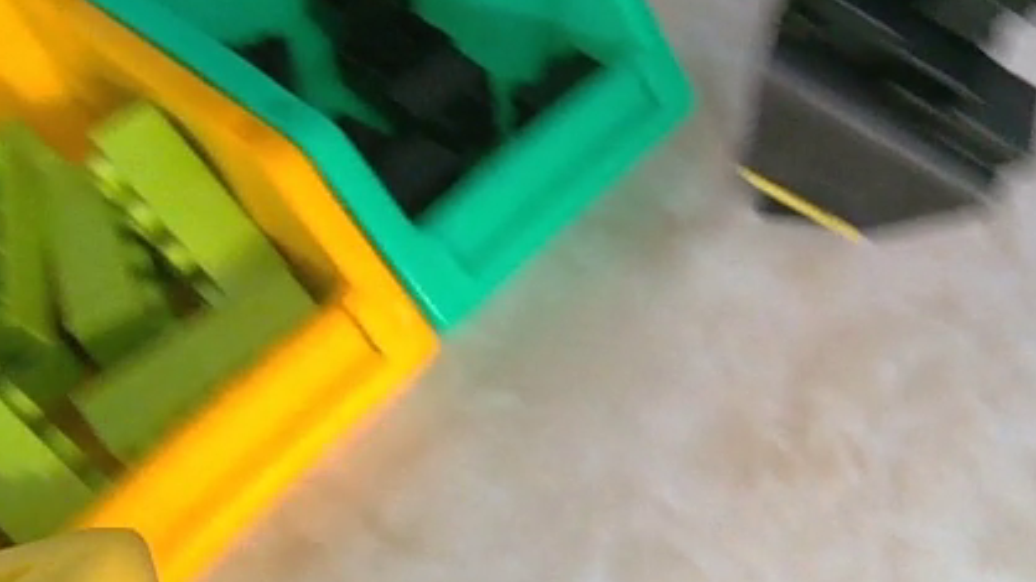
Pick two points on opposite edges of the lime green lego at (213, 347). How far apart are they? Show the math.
Real size ≈ 6.3 cm
Endpoints: (97, 432), (299, 285)
Size in the image = √((299 - 97)² + (432 - 285)²) = 250 px
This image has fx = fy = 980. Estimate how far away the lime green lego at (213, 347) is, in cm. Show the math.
Depth = focal length × real size / size in the image = 980 × 6.3 / 250 = 24.7 cm
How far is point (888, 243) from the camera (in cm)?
33.0
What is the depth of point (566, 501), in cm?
27.7
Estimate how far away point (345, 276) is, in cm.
25.7
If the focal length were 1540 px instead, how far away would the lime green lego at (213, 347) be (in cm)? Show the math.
Depth = focal length × real size / size in the image = 1540 × 6.3 / 250 = 38.8 cm
